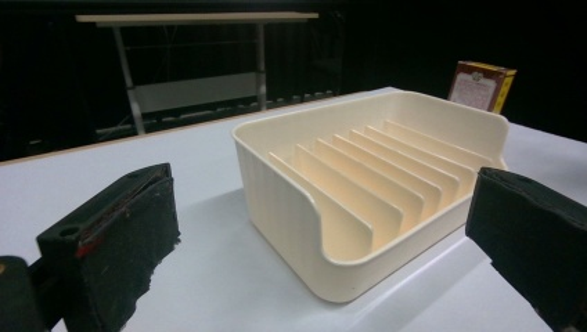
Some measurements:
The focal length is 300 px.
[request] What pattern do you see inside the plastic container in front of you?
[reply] It has a row of parallel raised dividers inside.
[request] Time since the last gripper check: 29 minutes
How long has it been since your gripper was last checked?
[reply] It has been 29 minutes since my gripper was last checked.
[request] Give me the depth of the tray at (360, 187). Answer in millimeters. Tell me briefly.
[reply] Approximately 231 mm.
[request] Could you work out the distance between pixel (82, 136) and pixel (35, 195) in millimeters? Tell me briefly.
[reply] Just about 1564 mm.
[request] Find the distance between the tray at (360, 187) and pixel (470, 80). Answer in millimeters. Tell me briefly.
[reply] Approximately 245 mm.
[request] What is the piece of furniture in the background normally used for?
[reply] It is a table, normally used for putting things on or working at.
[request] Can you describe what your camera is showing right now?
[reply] A cream plastic rack with slots sits on a white surface between two dark gripper fingers, with a small box and a table behind it against a dark background.
